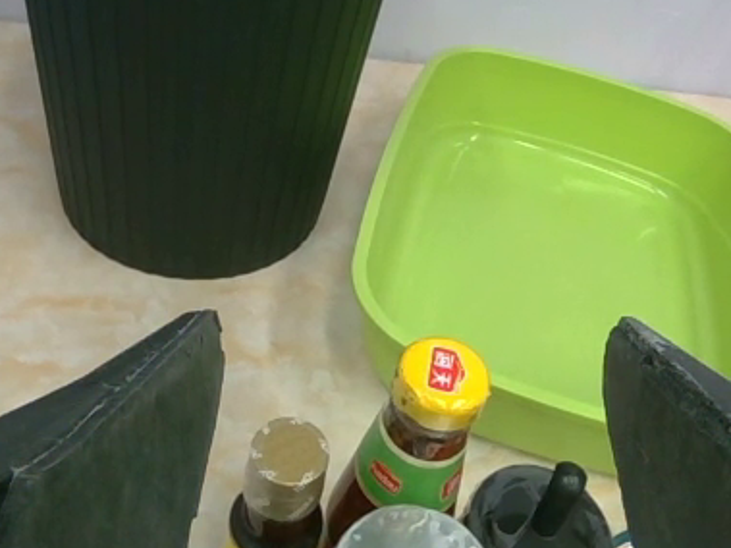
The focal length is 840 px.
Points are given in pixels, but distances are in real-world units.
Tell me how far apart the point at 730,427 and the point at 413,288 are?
1.597ft

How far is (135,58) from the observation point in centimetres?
42.6

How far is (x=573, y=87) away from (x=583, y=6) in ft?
0.47

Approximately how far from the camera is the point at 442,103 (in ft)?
2.20

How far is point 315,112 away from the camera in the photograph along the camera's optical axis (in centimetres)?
48.9

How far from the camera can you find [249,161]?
487 millimetres

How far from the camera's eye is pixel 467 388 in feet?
0.93

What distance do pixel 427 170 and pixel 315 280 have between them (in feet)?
0.50

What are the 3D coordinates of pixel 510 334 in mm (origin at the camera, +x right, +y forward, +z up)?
(98, 563, -41)

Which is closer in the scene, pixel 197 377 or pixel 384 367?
pixel 197 377

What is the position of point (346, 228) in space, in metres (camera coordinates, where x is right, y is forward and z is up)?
(-0.013, 0.615, 0.034)

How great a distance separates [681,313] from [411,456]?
38.2 cm

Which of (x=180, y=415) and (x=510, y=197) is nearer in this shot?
(x=180, y=415)

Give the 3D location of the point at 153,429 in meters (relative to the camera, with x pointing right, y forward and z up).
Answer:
(-0.028, 0.114, -0.021)

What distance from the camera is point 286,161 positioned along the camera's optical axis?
1.651ft

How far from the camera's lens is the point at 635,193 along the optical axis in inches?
27.58

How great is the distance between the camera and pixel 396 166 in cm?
57.1

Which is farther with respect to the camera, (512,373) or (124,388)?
(512,373)

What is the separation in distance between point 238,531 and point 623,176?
1.657ft

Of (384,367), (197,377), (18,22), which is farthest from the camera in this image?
(18,22)

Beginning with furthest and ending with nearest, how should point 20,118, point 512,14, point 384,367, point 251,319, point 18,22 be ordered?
1. point 512,14
2. point 18,22
3. point 20,118
4. point 251,319
5. point 384,367

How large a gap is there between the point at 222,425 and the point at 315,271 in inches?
5.53

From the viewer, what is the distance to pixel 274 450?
0.30 meters
